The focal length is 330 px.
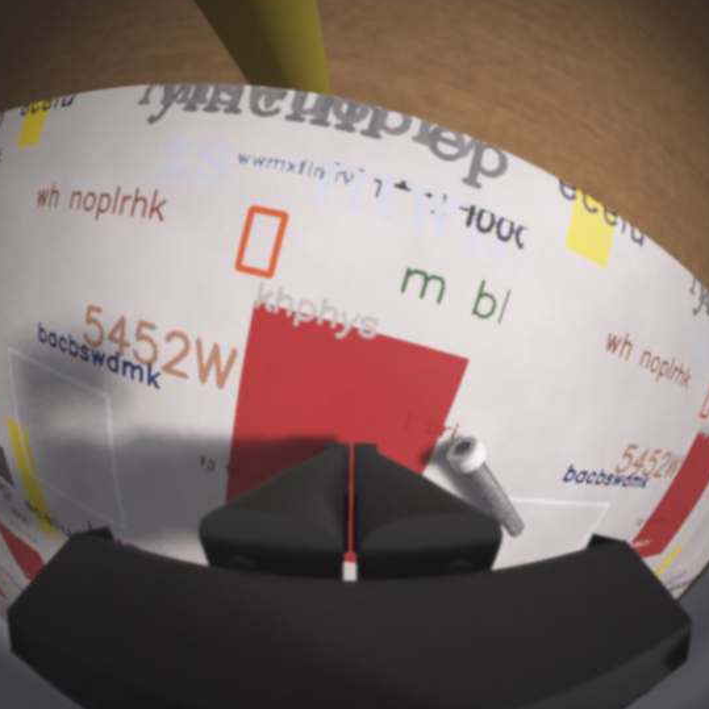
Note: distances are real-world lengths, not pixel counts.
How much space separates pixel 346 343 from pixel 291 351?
17 mm

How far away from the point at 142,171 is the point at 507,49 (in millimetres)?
1249

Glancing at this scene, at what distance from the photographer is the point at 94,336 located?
0.327 ft

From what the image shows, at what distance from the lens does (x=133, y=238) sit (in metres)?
0.09

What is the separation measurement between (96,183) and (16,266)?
0.06m

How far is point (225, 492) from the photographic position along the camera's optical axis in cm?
11.7

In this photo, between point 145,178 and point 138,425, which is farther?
point 138,425

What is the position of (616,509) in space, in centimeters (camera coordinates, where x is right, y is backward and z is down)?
(13.9, -12.5, 8.3)

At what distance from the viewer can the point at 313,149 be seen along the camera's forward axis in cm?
8.5

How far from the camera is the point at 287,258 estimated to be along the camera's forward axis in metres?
0.09

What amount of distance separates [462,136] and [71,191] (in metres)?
0.14

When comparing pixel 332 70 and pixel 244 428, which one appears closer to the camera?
pixel 244 428

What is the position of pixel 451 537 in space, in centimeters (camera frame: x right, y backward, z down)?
(1.6, -4.8, 3.0)

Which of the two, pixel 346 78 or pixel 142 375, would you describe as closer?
pixel 142 375

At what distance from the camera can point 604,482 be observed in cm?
11.9

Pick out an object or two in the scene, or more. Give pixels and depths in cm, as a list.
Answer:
- bolt (484, 482): 10.4 cm

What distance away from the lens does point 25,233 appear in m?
0.09

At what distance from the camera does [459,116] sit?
0.77m
